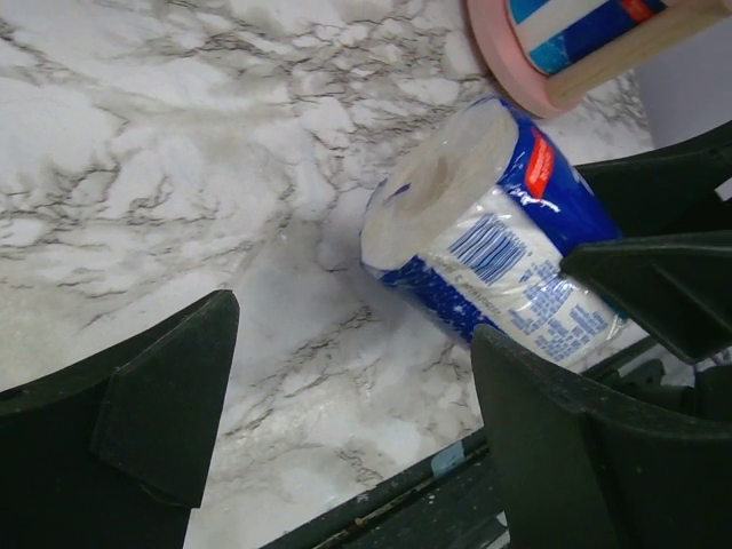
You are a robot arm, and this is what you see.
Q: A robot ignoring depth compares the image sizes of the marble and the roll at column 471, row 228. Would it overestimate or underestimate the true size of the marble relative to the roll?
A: Underestimate.
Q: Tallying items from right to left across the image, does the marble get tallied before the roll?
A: No.
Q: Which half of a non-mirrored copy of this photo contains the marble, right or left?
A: Left.
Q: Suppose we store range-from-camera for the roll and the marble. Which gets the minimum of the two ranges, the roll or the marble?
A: The roll.
